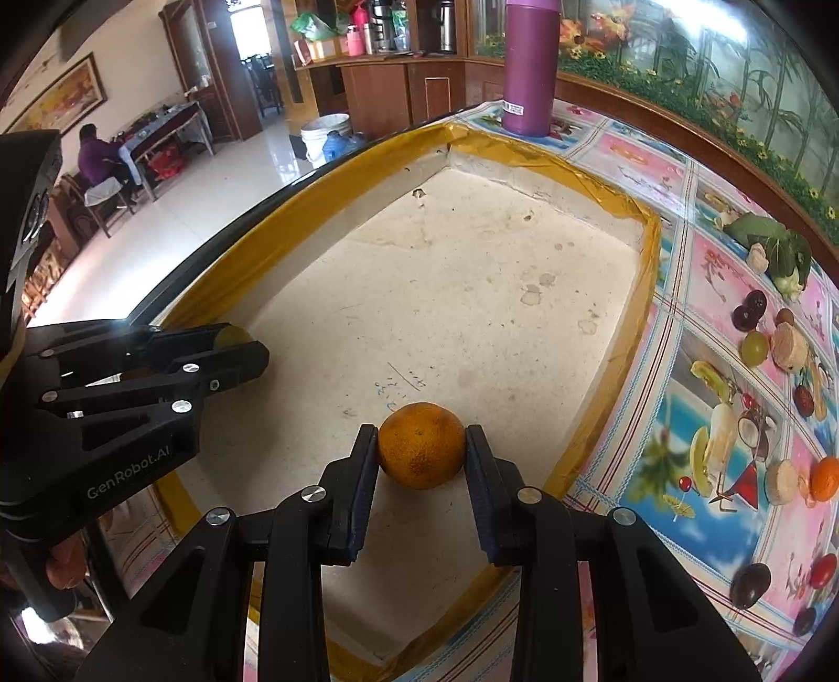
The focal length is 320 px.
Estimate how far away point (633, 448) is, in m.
0.125
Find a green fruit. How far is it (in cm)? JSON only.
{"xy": [231, 334], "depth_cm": 14.6}
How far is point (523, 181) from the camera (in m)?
0.213
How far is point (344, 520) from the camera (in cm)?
7.0
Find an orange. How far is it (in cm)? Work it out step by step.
Position in the image: (422, 445)
Edges: (378, 446), (465, 446)
Size in pixels = 465 - 378 = 87 px
Real size ~ 3.0 cm
Depth = focal length * real size / size in pixels = 320 * 3.0 / 87 = 11.0 cm
